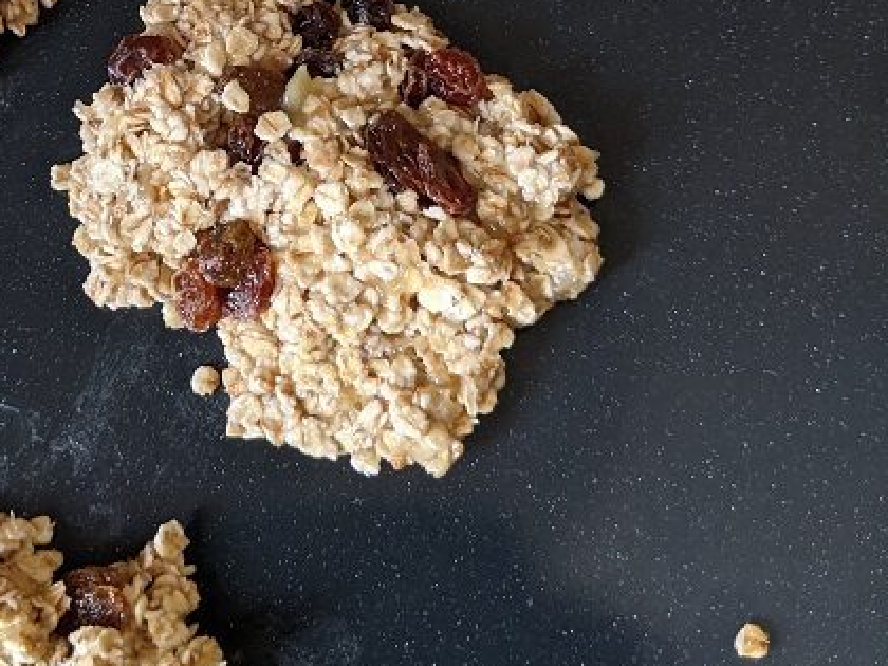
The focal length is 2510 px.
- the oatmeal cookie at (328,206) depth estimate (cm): 33.3
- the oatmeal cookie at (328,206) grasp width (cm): 6.6
